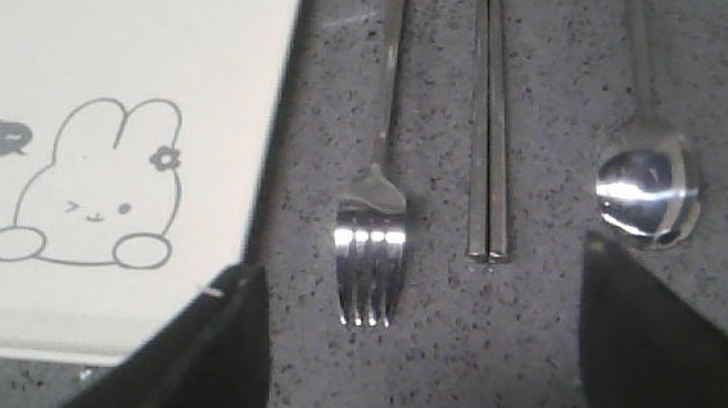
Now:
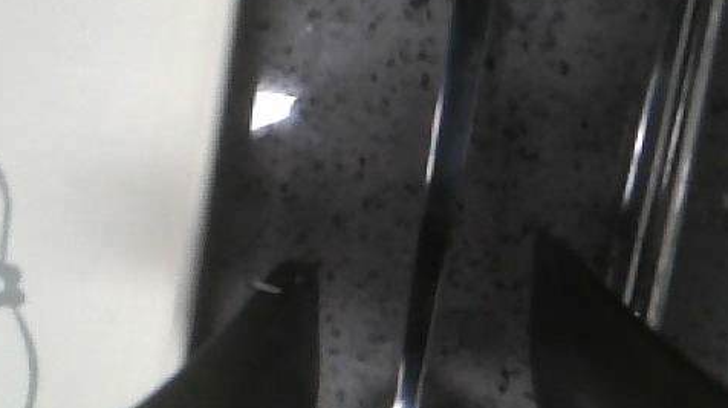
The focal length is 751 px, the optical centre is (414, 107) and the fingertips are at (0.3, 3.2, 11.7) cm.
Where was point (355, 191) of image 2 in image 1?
[347, 107]
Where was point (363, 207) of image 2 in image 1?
[352, 111]
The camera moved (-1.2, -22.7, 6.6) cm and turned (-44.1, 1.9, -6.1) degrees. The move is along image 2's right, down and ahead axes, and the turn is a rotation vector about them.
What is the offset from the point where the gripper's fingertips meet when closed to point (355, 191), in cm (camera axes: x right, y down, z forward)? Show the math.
In image 1: (347, 107)
Lens distortion: small
Without the rotation = (347, 107) rotated by (44.1, -1.9, 6.1) degrees = (330, -635)
Disparity in y = -635 − 191 = -826 px
Pixels from centre = -635 − 107 = -742 px
Depth = (focal length × move down − pixels from centre × move ahead) / disparity = (751 × (-22.7) − (-742) × 6.6) / (-826) = (-17047.7 − (-4897.2)) / (-826) = -12150.5 / (-826) = 14.7 cm
Right of the camera = (x − centre x) × depth / focal length = (355 − 414) × 14.7 / 751 = -1.2 cm
Down from the camera = (y − centre y) × depth / focal length = (191 − 107) × 14.7 / 751 = 1.6 cm
Offset = (right, down, depth) − fingertips = (-1.2, 1.6, 14.7) − (0.3, 3.2, 11.7) = (-1.5, -1.6, 3.0) cm
If I closed now, would that point be between the fingertips? no
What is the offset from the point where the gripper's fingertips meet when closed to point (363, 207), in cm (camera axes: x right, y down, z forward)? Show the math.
In image 1: (352, 111)
Lens distortion: small
Without the rotation = (352, 111) rotated by (44.1, -1.9, 6.1) degrees = (337, -626)
Disparity in y = -626 − 207 = -833 px
Pixels from centre = -626 − 107 = -733 px
Depth = (focal length × move down − pixels from centre × move ahead) / disparity = (751 × (-22.7) − (-733) × 6.6) / (-833) = (-17047.7 − (-4837.8)) / (-833) = -12209.9 / (-833) = 14.7 cm
Right of the camera = (x − centre x) × depth / focal length = (363 − 414) × 14.7 / 751 = -1.0 cm
Down from the camera = (y − centre y) × depth / focal length = (207 − 107) × 14.7 / 751 = 2.0 cm
Offset = (right, down, depth) − fingertips = (-1.0, 2.0, 14.7) − (0.3, 3.2, 11.7) = (-1.3, -1.2, 3.0) cm
If I closed now, would that point be between the fingertips? no
